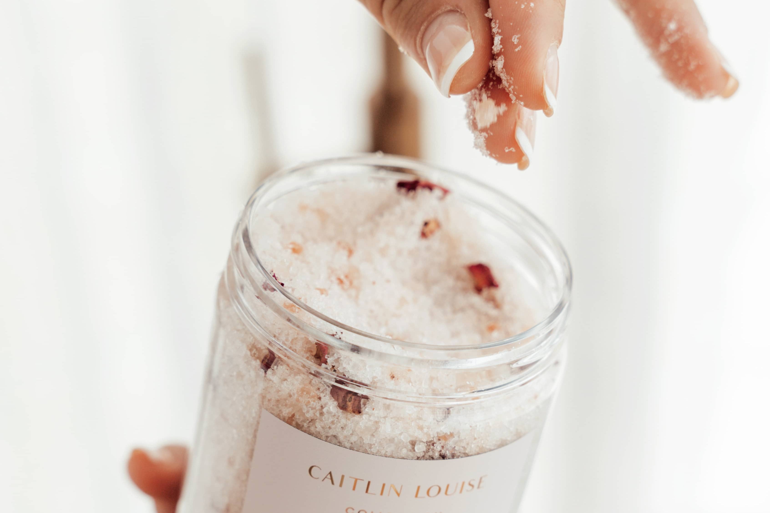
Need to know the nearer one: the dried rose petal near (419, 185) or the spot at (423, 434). the spot at (423, 434)
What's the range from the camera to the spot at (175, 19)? 31.2 cm
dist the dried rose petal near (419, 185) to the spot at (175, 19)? 13.9 cm
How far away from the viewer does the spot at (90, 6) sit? 29.1 cm
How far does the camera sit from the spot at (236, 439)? 18.5 cm
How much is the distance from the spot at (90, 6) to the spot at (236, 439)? 16.2 cm
